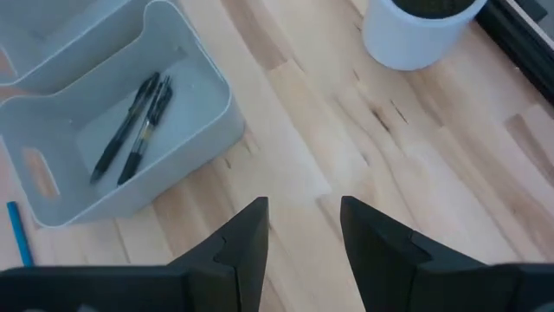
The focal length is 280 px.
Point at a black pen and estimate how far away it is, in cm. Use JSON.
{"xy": [147, 87], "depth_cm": 32.0}
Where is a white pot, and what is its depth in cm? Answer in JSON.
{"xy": [409, 40], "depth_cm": 25.4}
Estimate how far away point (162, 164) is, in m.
0.231
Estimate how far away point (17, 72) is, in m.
0.309
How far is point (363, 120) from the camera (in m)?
0.296
